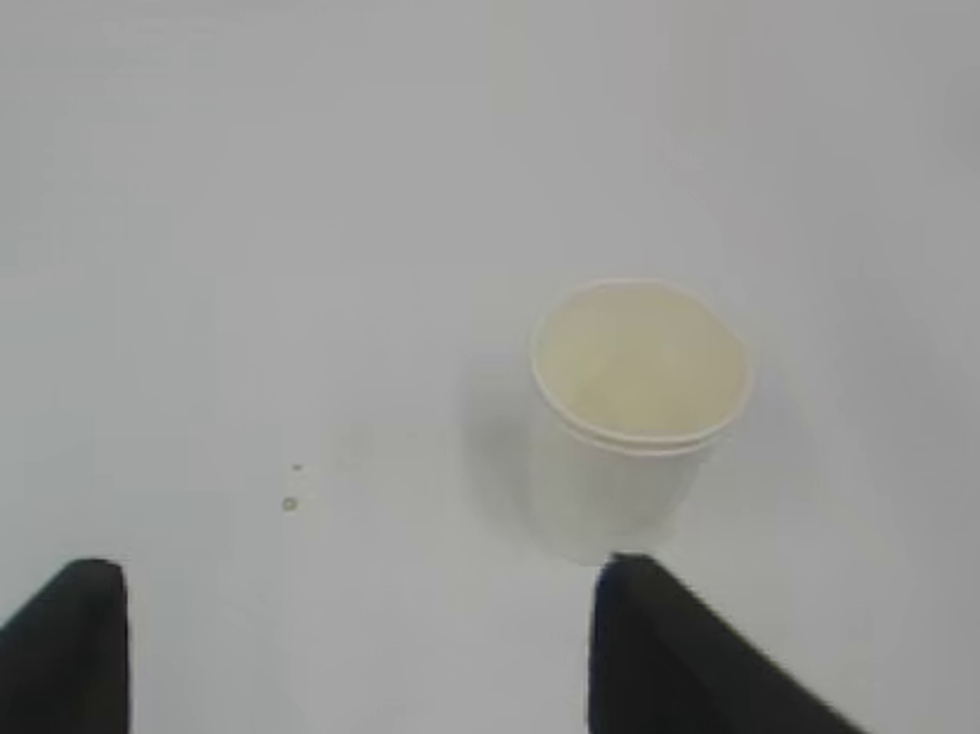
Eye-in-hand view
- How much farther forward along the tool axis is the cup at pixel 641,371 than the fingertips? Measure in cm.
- 29.6 cm.
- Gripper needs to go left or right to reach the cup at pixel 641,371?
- Right.
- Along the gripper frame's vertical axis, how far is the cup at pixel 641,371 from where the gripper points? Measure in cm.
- Down by 9.2 cm.
